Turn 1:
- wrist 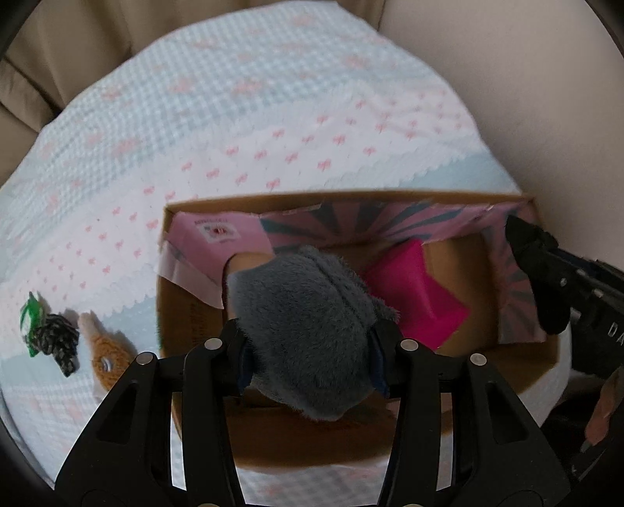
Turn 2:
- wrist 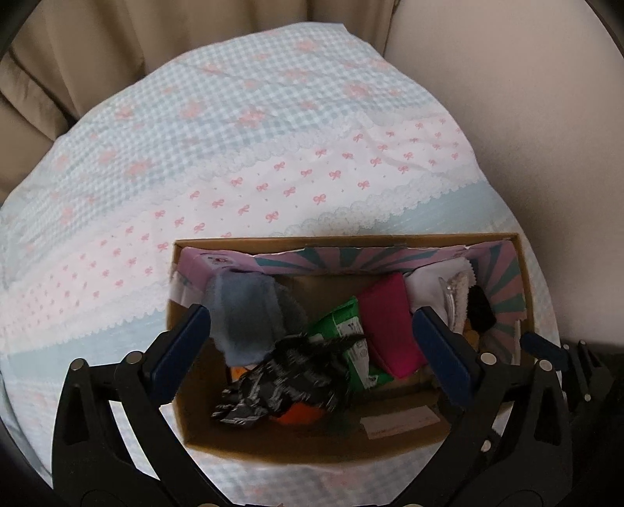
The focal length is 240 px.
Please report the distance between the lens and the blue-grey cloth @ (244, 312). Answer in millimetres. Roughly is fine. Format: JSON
{"answer_mm": 167}
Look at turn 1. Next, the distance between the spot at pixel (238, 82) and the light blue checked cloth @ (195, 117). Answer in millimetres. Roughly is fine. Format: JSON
{"answer_mm": 85}
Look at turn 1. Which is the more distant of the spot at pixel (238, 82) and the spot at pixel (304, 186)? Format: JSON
{"answer": "spot at pixel (238, 82)"}
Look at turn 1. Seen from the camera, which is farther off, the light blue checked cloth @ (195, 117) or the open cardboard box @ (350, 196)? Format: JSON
{"answer": "light blue checked cloth"}
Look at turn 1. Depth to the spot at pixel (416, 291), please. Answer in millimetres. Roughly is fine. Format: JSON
{"answer_mm": 180}
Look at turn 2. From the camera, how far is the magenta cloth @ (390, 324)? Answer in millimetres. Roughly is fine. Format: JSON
{"answer_mm": 194}
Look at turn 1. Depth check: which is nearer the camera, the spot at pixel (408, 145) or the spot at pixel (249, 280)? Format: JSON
{"answer": "spot at pixel (249, 280)"}
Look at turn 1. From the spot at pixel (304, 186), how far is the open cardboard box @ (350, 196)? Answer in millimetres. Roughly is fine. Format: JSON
{"answer_mm": 112}
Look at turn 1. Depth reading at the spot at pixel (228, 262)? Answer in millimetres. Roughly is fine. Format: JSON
{"answer_mm": 212}
